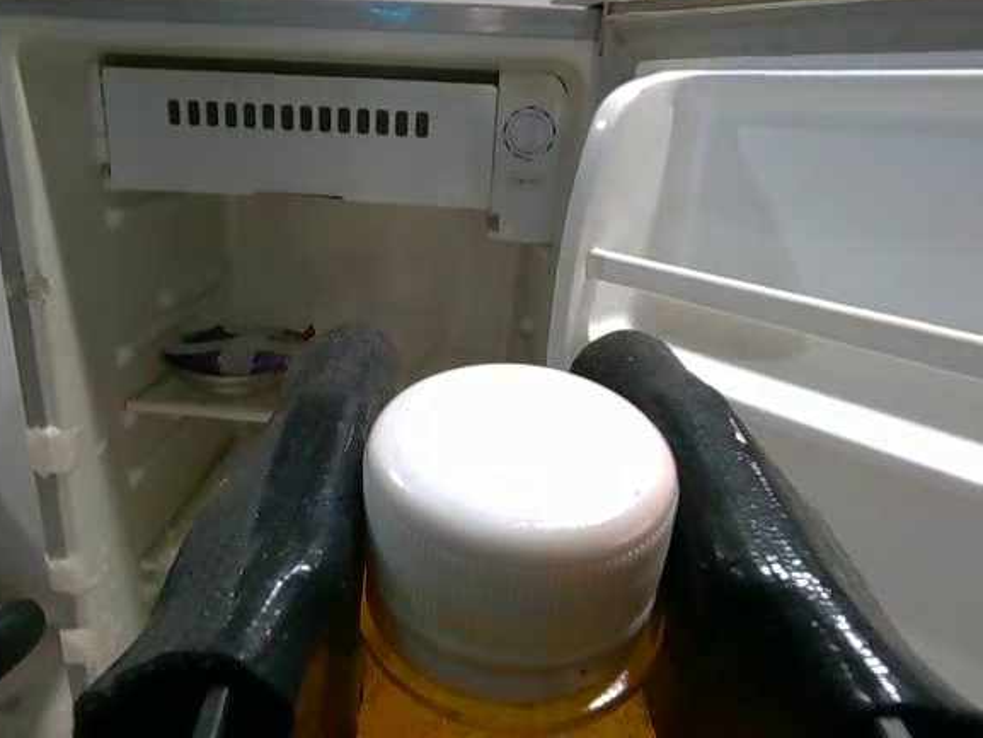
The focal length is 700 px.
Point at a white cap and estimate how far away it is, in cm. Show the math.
Position in the image: (523, 483)
Endpoints: (521, 365), (521, 701)
Size in pixels = 701 − 365 = 336 px
Physical size ≈ 3.2 cm
Depth = focal length × physical size ÷ size in pixels = 700 × 3.2 ÷ 336 = 6.7 cm
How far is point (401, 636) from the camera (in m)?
0.064
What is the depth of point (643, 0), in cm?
39.1
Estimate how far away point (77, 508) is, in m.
0.562
